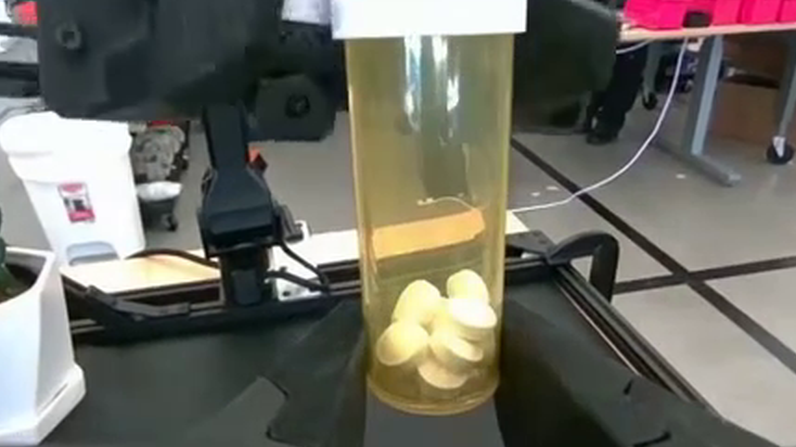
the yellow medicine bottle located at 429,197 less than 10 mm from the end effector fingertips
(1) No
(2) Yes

1

